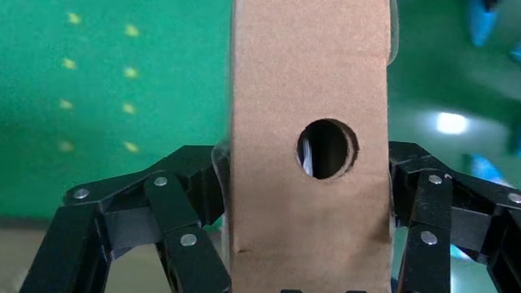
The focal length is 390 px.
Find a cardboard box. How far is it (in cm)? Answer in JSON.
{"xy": [309, 222], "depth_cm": 12.0}
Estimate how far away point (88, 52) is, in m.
0.506
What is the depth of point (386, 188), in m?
0.124
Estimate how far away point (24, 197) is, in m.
0.472
